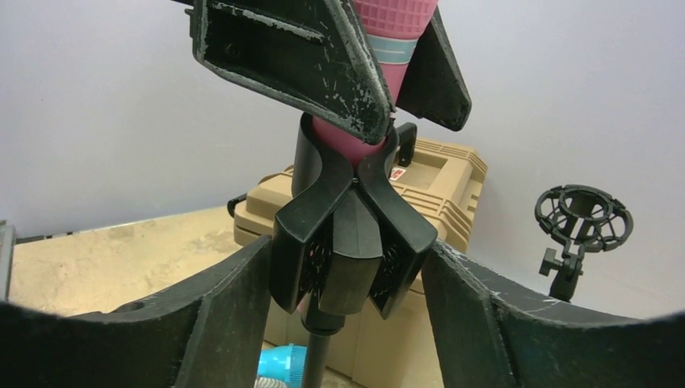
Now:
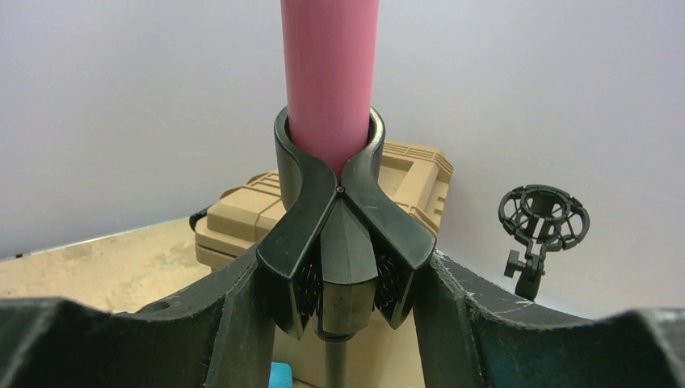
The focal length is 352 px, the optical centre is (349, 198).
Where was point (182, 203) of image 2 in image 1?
[219, 192]
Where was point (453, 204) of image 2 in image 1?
[487, 203]
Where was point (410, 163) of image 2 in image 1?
[444, 160]
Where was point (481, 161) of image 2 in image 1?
[517, 161]
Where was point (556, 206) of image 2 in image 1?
[597, 207]
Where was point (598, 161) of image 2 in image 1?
[645, 164]
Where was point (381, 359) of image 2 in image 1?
[409, 349]
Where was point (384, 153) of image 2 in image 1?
[417, 150]
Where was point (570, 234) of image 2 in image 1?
[612, 236]
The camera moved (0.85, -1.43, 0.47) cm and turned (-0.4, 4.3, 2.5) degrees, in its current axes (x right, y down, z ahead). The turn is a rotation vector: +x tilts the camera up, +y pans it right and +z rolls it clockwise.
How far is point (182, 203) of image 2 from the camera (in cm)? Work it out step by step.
Same point in image 1: (219, 192)
Lens distortion: small
Without the rotation = (219, 192) rotated by (0.4, -4.3, -2.5) degrees = (188, 196)
Shift in y = 196 - 203 = -7 px, too small to triangulate
Estimated depth ≈ 80.3 cm
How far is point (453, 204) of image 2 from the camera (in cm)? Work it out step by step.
Same point in image 1: (487, 203)
Lens distortion: small
Without the rotation = (487, 203) rotated by (0.4, -4.3, -2.5) degrees = (457, 195)
Shift in y = 195 - 204 = -9 px, too small to triangulate
Estimated depth ≈ 71.2 cm
